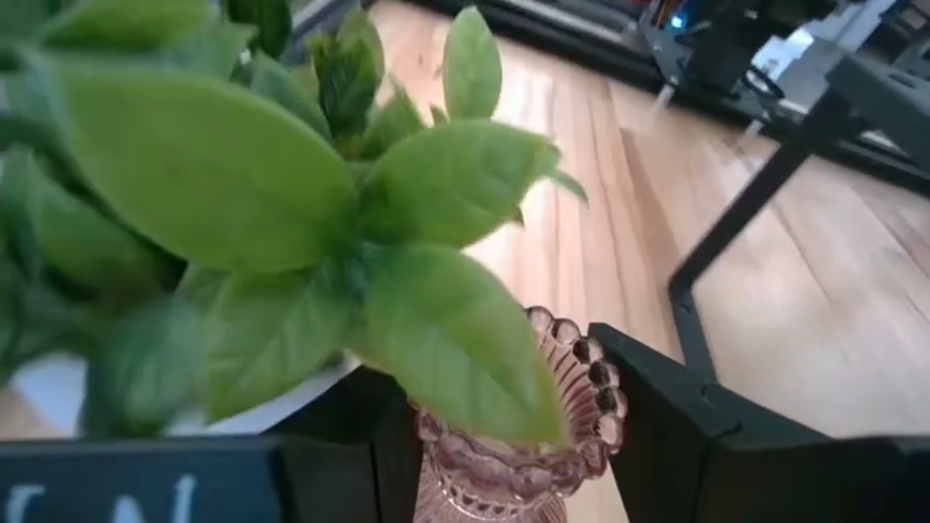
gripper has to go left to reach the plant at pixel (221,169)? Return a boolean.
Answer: true
